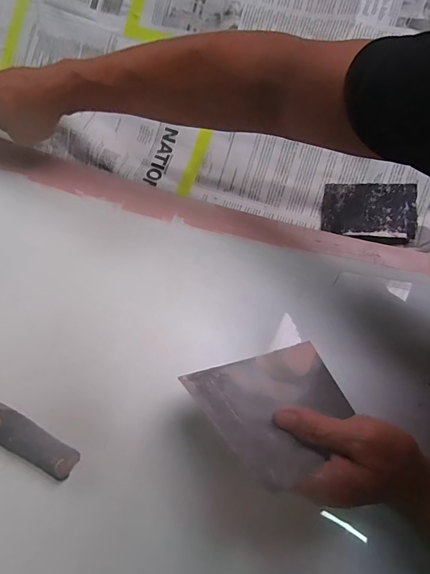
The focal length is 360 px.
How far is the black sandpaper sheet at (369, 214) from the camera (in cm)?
46.3
